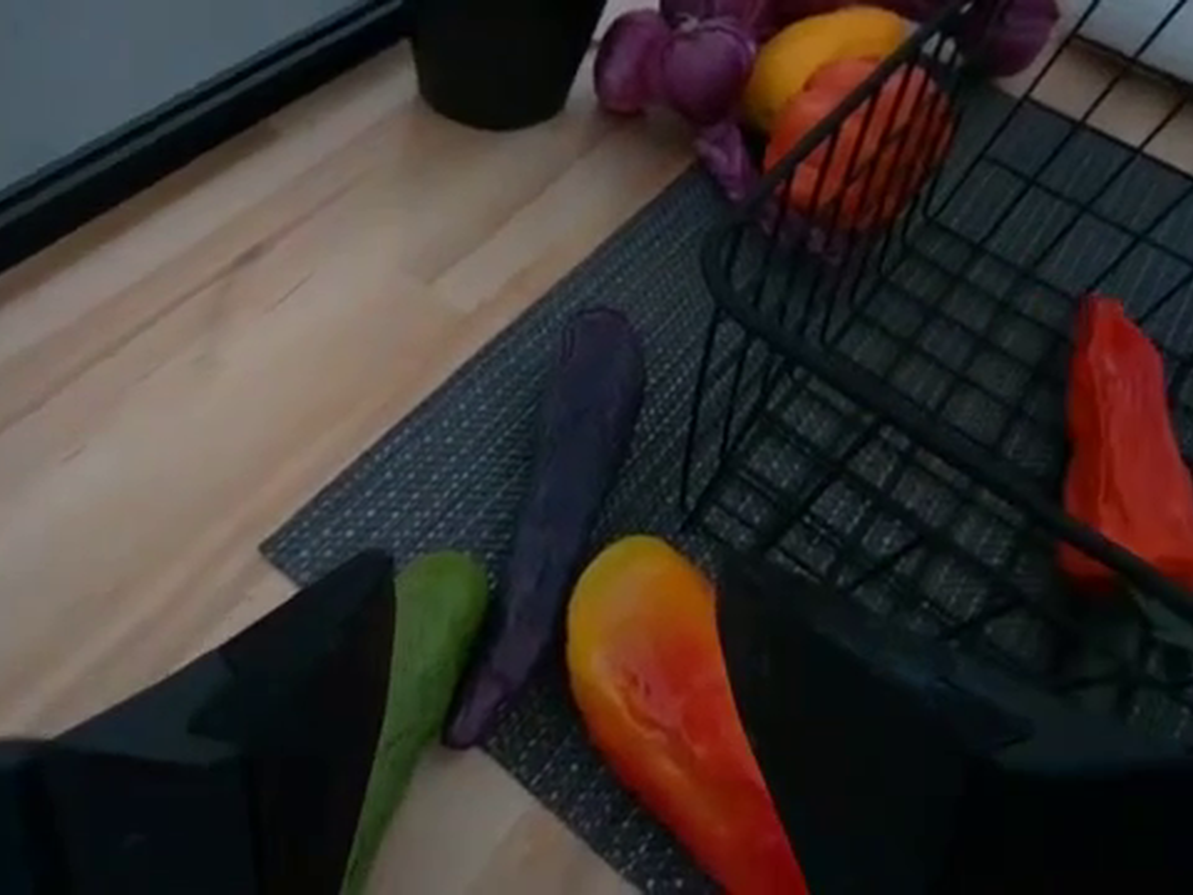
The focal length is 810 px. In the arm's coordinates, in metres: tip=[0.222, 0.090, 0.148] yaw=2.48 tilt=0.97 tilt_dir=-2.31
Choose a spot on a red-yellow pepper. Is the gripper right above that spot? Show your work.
Red-yellow pepper: at (649, 682)
Going straight down, the gripper lands at: (473, 826)
Gap right in the picture ~ 0.043 m
Gap up in the picture ~ 0.027 m
Picture right, in the arm's axes = (cos(yaw), sin(yaw)) = (cos(2.48), sin(2.48)) = (-0.789, 0.614)
Picture up, in the arm's axes = (-sin(yaw), cos(yaw)) = (-0.614, -0.789)
Move = gap right * picture right + gap up * picture up = 0.043 * (-0.789, 0.614) + 0.027 * (-0.614, -0.789) = (-0.051, 0.005) m
Target = tip + move = (0.222, 0.090) + (-0.051, 0.005) = (0.171, 0.095) m
Distance to move = sqrt((-0.051)**2 + 0.005**2) = 0.051 m
Lined up (within 0.02 m)? 0.051 >= 0.02, so no
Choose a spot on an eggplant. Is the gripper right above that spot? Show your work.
Eggplant: at (600, 374)
Going straight down, the gripper lands at: (473, 826)
Gap right in the picture ~ 0.038 m
Gap up in the picture ~ 0.137 m
Picture right, in the arm's axes = (cos(yaw), sin(yaw)) = (cos(2.48), sin(2.48)) = (-0.789, 0.614)
Picture up, in the arm's axes = (-sin(yaw), cos(yaw)) = (-0.614, -0.789)
Move = gap right * picture right + gap up * picture up = 0.038 * (-0.789, 0.614) + 0.137 * (-0.614, -0.789) = (-0.114, -0.085) m
Target = tip + move = (0.222, 0.090) + (-0.114, -0.085) = (0.108, 0.005) m
Distance to move = sqrt((-0.114)**2 + (-0.085)**2) = 0.142 m
Lined up (within 0.02 m)? 0.142 >= 0.02, so no
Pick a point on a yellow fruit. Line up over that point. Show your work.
Yellow fruit: at (861, 38)
Going straight down, the gripper lands at: (473, 826)
Gap right in the picture ~ 0.172 m
Gap up in the picture ~ 0.331 m
Picture right, in the arm's axes = (cos(yaw), sin(yaw)) = (cos(2.48), sin(2.48)) = (-0.789, 0.614)
Picture up, in the arm's axes = (-sin(yaw), cos(yaw)) = (-0.614, -0.789)
Move = gap right * picture right + gap up * picture up = 0.172 * (-0.789, 0.614) + 0.331 * (-0.614, -0.789) = (-0.339, -0.156) m
Target = tip + move = (0.222, 0.090) + (-0.339, -0.156) = (-0.117, -0.066) m
Distance to move = sqrt((-0.339)**2 + (-0.156)**2) = 0.373 m
Lined up before the move (within 0.02 m)? 0.373 >= 0.02, so no
